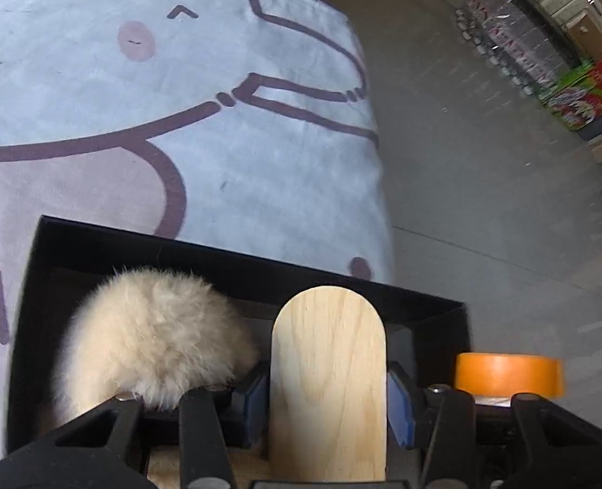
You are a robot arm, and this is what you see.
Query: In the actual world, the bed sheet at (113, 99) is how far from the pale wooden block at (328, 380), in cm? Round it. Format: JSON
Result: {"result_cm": 21}
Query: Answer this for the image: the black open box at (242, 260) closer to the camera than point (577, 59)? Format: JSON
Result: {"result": true}
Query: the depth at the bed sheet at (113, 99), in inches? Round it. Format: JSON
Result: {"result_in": 9}
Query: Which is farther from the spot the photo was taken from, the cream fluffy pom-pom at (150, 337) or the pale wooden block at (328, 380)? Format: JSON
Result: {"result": "pale wooden block"}
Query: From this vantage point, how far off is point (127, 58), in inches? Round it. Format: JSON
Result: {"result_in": 9}
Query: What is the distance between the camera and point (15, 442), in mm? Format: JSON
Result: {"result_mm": 86}
